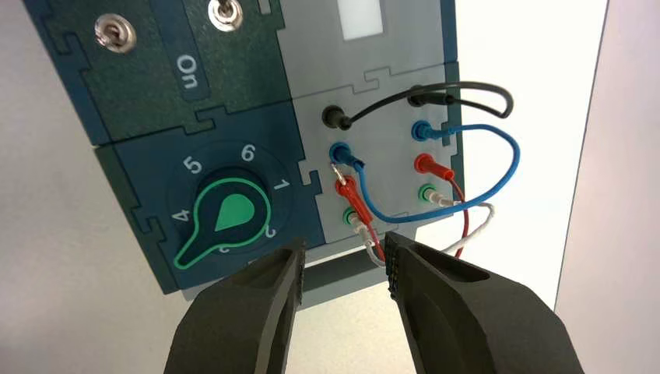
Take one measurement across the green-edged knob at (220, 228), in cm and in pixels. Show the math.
True span ~ 4.1 cm
Opposite edges: (204, 186), (229, 251)
Span in pixels = sqrt((229 - 204)**2 + (251 - 186)**2) = 70 px
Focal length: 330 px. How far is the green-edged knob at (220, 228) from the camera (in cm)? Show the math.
Distance = focal length * true span / span in pixels = 330 * 4.1 / 70 = 19.3 cm
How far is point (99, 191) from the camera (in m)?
0.263
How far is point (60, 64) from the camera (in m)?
0.162
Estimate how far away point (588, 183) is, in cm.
35.7
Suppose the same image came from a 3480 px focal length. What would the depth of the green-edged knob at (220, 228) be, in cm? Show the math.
Distance = focal length * true span / span in pixels = 3480 * 4.1 / 70 = 203.8 cm
